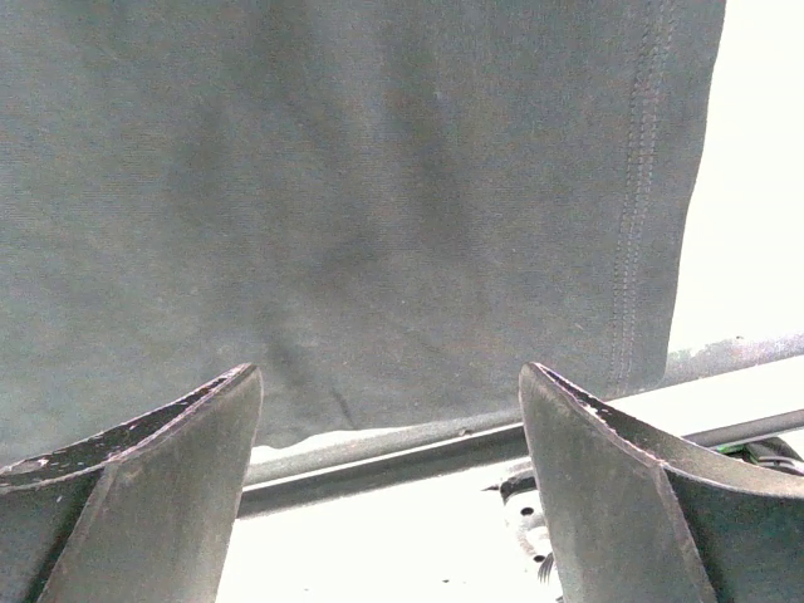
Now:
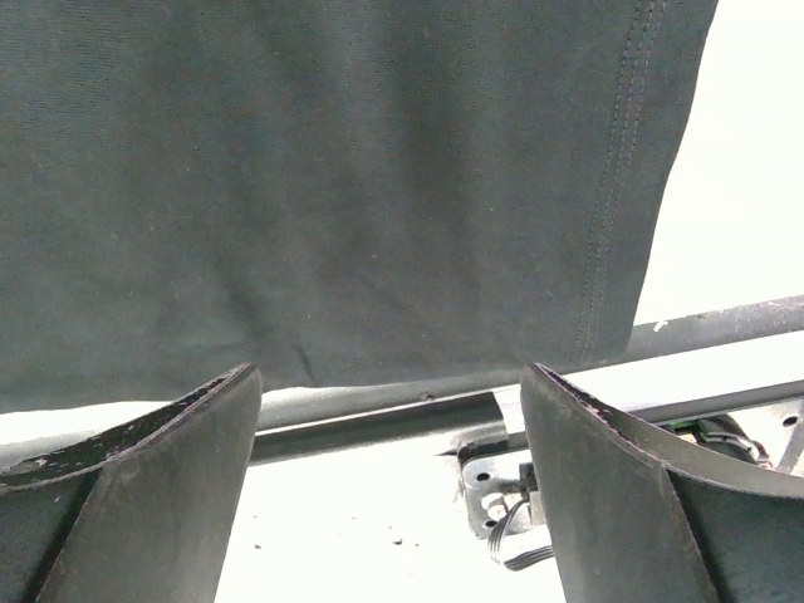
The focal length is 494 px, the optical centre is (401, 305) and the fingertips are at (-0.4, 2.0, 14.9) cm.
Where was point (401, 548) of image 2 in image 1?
[450, 584]
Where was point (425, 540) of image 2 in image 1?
[474, 577]
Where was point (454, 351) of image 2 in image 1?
[487, 388]
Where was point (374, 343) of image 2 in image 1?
[409, 385]
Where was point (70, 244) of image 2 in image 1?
[121, 310]
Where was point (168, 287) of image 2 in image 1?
[211, 344]
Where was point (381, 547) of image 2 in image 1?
[431, 584]
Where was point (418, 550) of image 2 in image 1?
[469, 587]
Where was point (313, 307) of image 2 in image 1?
[348, 353]
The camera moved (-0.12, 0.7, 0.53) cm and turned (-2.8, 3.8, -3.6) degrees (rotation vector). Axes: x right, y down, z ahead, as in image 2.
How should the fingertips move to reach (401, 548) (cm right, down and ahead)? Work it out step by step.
In image 1: (450, 584)
Lens distortion: small
Corrected for the turn = (450, 584) rotated by (2.8, -3.8, 3.6) degrees = (400, 554)
Parallax in y = 554 − 548 = 6 px, too small to triangulate
Estimated depth ≈ 26.7 cm
Right of the camera = (x − centre x) × depth ÷ focal length = (401 − 401) × 26.7 ÷ 494 = 0.0 cm
Down from the camera = (y − centre y) × depth ÷ focal length = (548 − 305) × 26.7 ÷ 494 = 13.1 cm
From the fingertips = (right, down, depth) − fingertips = (0.0, 13.1, 26.7) − (-0.4, 2.0, 14.9) = (0.4, 11.1, 11.8) cm
Between the fingers? no
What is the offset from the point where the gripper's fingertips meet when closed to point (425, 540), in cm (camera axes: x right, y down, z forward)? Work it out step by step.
In image 1: (474, 577)
Lens distortion: small
Corrected for the turn = (474, 577) rotated by (2.8, -3.8, 3.6) degrees = (424, 548)
Parallax in y = 548 − 540 = 8 px, too small to triangulate
Estimated depth ≈ 26.4 cm
Right of the camera = (x − centre x) × depth ÷ focal length = (425 − 401) × 26.4 ÷ 494 = 1.3 cm
Down from the camera = (y − centre y) × depth ÷ focal length = (540 − 305) × 26.4 ÷ 494 = 12.6 cm
From the fingertips = (right, down, depth) − fingertips = (1.3, 12.6, 26.4) − (-0.4, 2.0, 14.9) = (1.7, 10.6, 11.5) cm
Between the fingers? no
